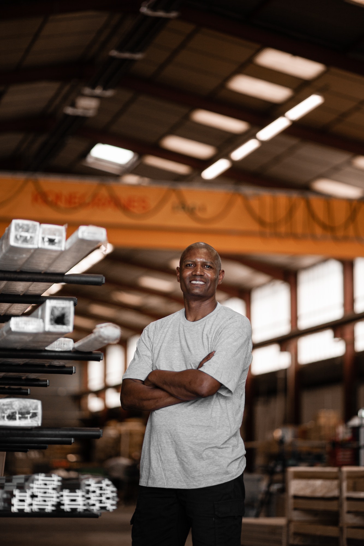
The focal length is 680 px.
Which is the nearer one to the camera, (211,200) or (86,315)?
(211,200)

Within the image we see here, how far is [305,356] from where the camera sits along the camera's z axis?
19938 mm

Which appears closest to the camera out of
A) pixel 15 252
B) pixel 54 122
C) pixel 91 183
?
pixel 15 252

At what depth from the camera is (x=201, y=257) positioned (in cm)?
276

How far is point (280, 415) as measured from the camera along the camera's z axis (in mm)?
20984

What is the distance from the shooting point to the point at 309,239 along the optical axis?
12875 millimetres

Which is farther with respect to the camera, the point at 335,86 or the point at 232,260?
the point at 232,260

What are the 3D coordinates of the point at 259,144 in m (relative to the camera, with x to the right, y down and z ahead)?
(1.61, -2.69, 14.20)

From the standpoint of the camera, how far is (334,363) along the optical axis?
60.4 ft

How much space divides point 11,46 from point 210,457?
10860mm

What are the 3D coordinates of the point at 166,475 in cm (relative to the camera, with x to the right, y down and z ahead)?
(-6, 74, 250)

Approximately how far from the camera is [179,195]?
12.3 meters

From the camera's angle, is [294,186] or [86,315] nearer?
[294,186]

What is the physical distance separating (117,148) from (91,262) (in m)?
3.05

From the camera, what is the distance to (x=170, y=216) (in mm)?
12227

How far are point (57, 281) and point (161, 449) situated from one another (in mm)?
734

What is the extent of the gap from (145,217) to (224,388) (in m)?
9.73

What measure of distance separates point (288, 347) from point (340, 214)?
8164 millimetres

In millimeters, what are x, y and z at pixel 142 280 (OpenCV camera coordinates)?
(-1475, 288, 25156)

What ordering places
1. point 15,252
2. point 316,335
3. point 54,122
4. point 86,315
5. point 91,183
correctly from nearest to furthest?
point 15,252, point 91,183, point 54,122, point 316,335, point 86,315

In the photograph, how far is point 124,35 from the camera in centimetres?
1092

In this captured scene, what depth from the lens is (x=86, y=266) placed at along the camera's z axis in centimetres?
1833

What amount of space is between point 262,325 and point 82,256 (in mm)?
20775
